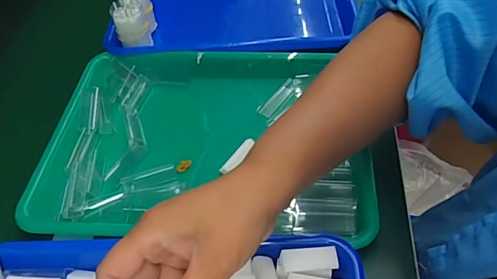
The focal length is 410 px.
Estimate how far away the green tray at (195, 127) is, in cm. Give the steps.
Endpoints: (15, 206), (380, 220)
True span ≈ 39.6 cm
Span in the image = √((380 − 15)² + (220 − 206)²) = 365 px
Depth = focal length × true span / span in the image = 410 × 39.6 / 365 = 44.5 cm
